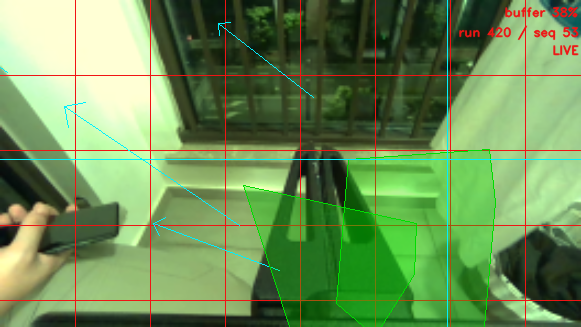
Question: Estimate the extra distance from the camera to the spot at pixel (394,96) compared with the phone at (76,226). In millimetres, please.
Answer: 701 mm

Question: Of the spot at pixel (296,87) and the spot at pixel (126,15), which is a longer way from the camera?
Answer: the spot at pixel (296,87)

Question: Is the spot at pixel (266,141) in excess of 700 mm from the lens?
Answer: yes

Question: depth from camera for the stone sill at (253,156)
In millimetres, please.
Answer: 1183 mm

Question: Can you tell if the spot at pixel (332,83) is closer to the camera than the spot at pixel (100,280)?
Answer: no

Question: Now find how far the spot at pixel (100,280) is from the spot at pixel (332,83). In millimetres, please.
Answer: 896 mm

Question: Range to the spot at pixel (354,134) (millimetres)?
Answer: 1182 mm

